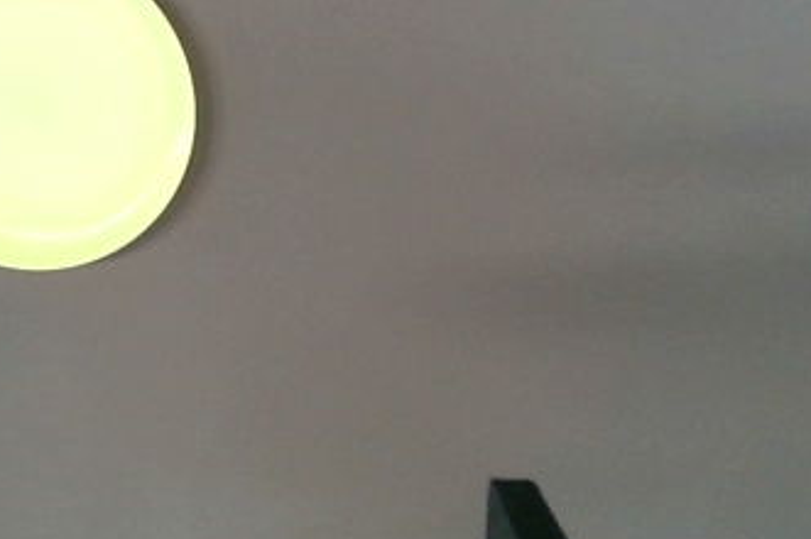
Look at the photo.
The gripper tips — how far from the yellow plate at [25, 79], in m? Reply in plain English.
The yellow plate at [25, 79] is located 0.402 meters from the end effector's fingertips.

